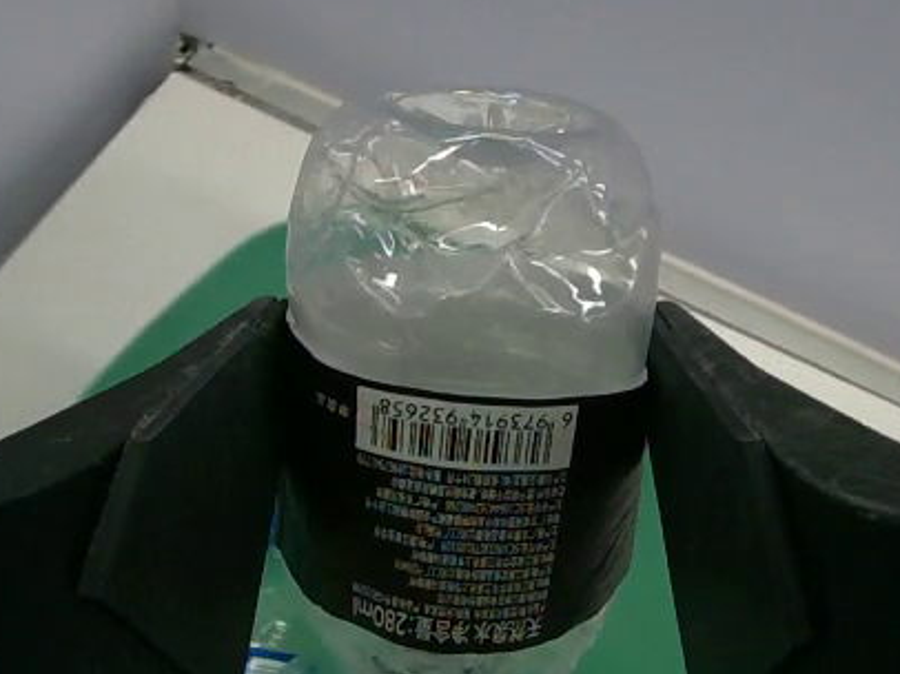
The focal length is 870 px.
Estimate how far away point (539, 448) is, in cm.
11.4
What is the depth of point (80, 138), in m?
0.58
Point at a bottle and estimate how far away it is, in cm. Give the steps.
Position in the image: (471, 229)
Opposite edges: (295, 414), (641, 422)
Apparent size = √((641 − 295)² + (422 − 414)²) = 346 px
Physical size ≈ 4.9 cm
Depth = focal length × physical size ÷ apparent size = 870 × 4.9 ÷ 346 = 12.3 cm
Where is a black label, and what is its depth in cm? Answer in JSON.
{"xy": [451, 524], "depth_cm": 11.5}
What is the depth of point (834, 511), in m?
0.07
